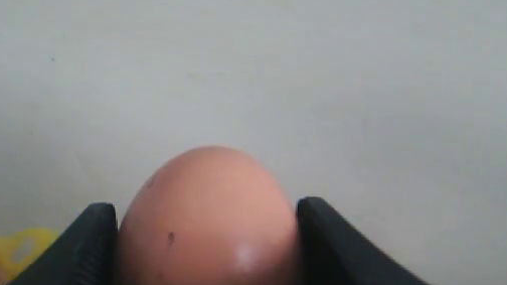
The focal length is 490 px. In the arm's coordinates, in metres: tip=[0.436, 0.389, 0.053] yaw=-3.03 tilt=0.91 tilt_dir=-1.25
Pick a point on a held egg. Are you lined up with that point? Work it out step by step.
Held egg: at (206, 229)
Where the gripper would land if lowered straight down: (205, 238)
Offset right in the image ≈ 0.007 m
Offset up in the image ≈ -0.004 m
Image right, in the arm's axes = (cos(yaw), sin(yaw)) = (cos(-3.03), sin(-3.03)) = (-0.994, -0.111)
Image up, in the arm's axes = (-sin(yaw), cos(yaw)) = (0.111, -0.994)
Move = offset right × image right + offset up × image up = 0.007 × (-0.994, -0.111) + (-0.004) × (0.111, -0.994) = (-0.007, 0.003) m
Goal = tip + move = (0.436, 0.389) + (-0.007, 0.003) = (0.429, 0.392) m
Distance to move = √((-0.007)² + 0.003²) = 0.008 m
Lined up (within 0.02 m)? 0.008 < 0.02, so yes
